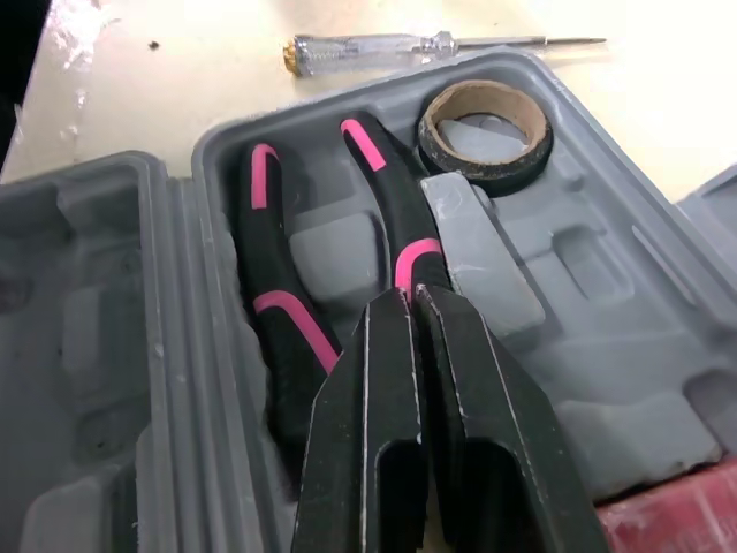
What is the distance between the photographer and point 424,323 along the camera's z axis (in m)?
0.083

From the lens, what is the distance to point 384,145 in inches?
5.44

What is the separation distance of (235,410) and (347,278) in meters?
0.046

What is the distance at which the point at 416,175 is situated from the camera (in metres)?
0.136

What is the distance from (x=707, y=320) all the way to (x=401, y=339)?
8.2 centimetres

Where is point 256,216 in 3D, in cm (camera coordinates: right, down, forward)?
(-3.2, -1.7, 12.9)

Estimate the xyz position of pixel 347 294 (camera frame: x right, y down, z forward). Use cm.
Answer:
(-0.6, 0.5, 12.5)

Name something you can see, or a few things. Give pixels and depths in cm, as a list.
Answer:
- brown cardboard core (484, 137): 14.4 cm

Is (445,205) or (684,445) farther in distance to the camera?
(445,205)

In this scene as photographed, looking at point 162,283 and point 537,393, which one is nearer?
point 537,393

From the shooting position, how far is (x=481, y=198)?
0.129 m

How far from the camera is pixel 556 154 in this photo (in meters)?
0.139

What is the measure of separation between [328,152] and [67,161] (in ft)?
0.354

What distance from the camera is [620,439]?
0.094 m

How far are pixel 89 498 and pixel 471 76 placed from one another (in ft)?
0.517

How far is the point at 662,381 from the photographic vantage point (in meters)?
0.105

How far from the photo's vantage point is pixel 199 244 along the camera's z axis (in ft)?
0.407

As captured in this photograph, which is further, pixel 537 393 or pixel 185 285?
pixel 185 285
